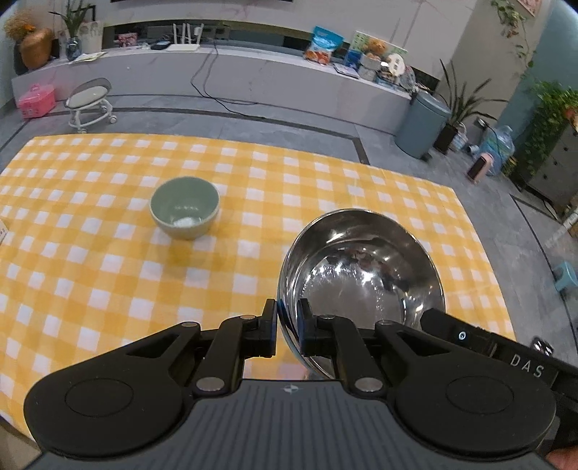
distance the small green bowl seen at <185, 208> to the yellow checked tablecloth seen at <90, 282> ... 180 mm
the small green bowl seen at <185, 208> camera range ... 381 mm
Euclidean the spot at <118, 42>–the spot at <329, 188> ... 2020 mm
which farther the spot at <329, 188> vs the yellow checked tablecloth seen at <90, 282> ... The spot at <329, 188>
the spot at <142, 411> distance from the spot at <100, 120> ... 1570 mm
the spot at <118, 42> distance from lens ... 1244 mm
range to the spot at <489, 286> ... 448 mm
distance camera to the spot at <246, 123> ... 1368 mm
